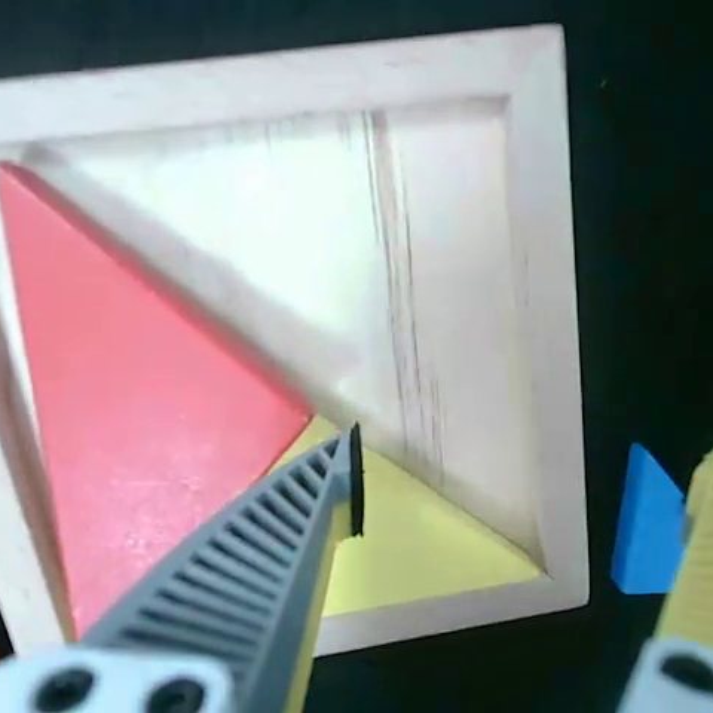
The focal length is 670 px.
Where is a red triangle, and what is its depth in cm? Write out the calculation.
Position in the image: (161, 419)
Opposite edges: (34, 399), (255, 360)
Span in pixels = sqrt((255 - 34)^2 + (399 - 360)^2) = 224 px
True span: about 4.1 cm
Distance from the camera = focal length * true span / span in pixels = 670 * 4.1 / 224 = 12.3 cm
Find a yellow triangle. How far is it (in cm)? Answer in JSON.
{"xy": [421, 548], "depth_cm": 14.5}
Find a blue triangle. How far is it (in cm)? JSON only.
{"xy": [648, 542], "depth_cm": 14.7}
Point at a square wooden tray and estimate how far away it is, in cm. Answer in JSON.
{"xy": [358, 201], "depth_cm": 12.6}
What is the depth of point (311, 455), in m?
0.114
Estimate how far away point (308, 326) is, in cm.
13.1
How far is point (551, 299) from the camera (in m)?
0.133
